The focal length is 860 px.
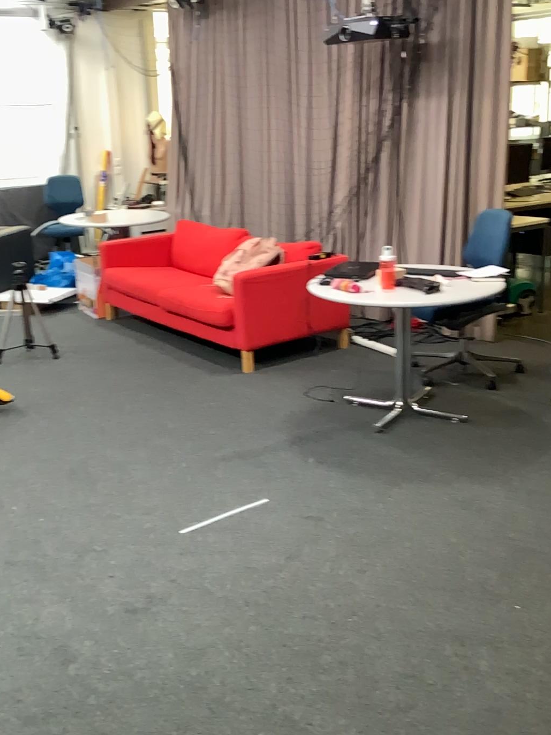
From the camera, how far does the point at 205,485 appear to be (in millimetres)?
3820

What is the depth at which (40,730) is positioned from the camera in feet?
7.67

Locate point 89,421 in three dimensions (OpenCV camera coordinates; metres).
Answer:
(-1.01, 0.29, 4.63)

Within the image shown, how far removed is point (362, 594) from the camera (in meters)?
2.95

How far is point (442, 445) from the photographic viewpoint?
4178mm

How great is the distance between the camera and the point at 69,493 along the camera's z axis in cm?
376

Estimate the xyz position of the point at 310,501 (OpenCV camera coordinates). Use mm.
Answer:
(146, 564, 3641)

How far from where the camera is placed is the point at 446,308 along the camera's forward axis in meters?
4.18

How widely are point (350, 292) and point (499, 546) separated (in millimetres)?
1530

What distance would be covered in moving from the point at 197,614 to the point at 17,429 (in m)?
2.08

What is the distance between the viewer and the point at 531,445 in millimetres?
4154

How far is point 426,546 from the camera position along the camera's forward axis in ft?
10.7

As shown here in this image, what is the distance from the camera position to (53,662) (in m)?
2.62

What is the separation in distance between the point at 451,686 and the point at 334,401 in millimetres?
2473

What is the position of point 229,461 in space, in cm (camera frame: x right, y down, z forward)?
(-22, 44, 408)
